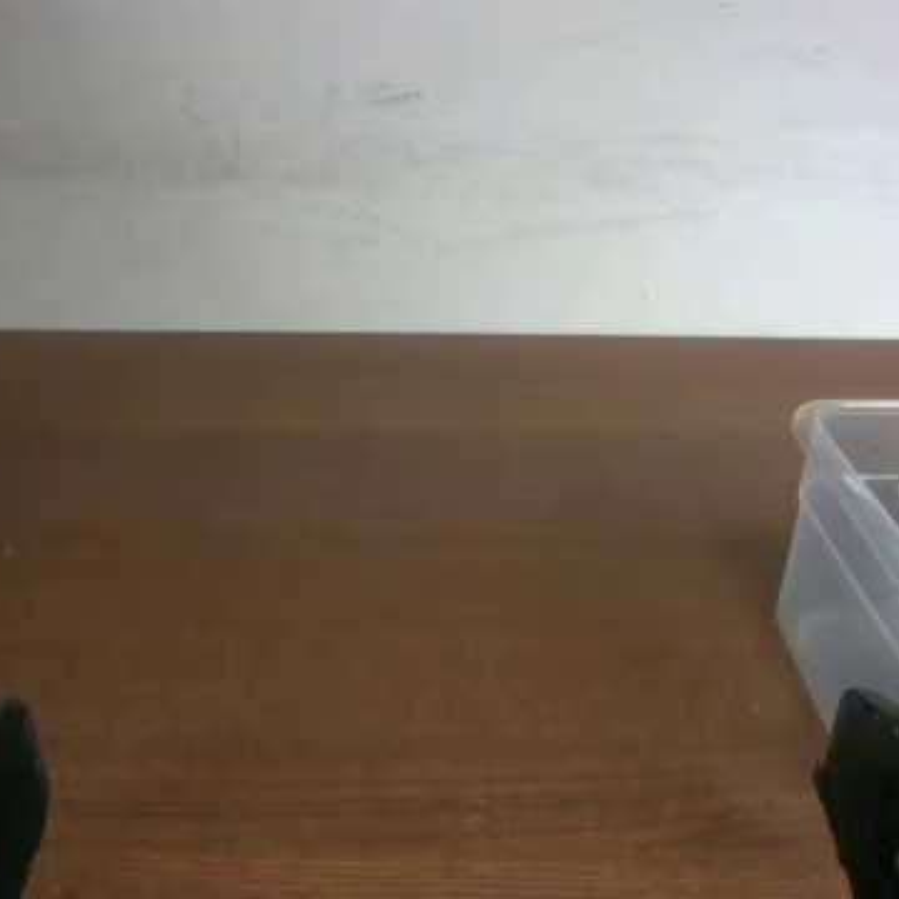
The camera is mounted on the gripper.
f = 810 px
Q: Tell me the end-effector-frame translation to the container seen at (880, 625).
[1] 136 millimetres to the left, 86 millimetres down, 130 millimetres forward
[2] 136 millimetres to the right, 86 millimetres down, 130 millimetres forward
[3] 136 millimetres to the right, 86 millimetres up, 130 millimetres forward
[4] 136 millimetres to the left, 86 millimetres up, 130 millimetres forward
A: [2] 136 millimetres to the right, 86 millimetres down, 130 millimetres forward
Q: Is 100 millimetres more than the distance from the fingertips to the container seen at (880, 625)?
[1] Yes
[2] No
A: [2] No
